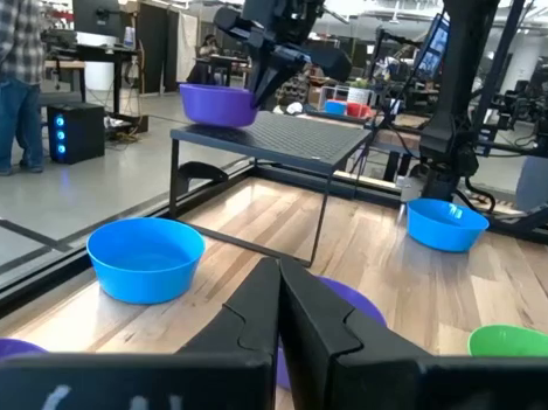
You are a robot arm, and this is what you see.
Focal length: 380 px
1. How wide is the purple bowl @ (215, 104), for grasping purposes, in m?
0.049 m
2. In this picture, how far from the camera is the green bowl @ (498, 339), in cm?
31.7 cm
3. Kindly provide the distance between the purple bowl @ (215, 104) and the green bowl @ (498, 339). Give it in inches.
15.1 in
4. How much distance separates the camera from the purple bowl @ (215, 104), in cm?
47.3 cm
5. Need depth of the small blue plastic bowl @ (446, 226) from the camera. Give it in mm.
529 mm
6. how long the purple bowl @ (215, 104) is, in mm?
94 mm
